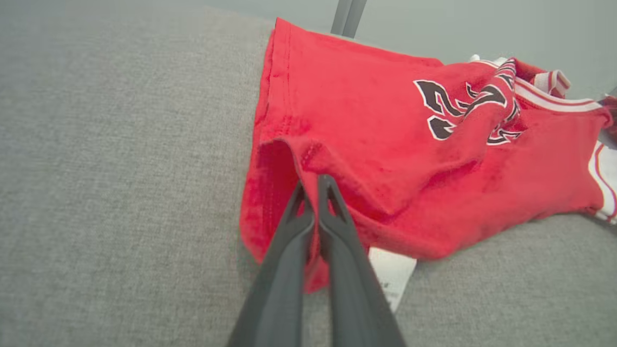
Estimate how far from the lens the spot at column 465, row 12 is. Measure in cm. 66.5 centimeters
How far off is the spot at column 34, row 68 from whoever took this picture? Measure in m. 0.177 meters
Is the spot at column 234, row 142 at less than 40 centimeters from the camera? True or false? True
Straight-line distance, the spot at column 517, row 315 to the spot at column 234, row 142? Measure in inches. 7.8 inches
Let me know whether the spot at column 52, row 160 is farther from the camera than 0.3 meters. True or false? False
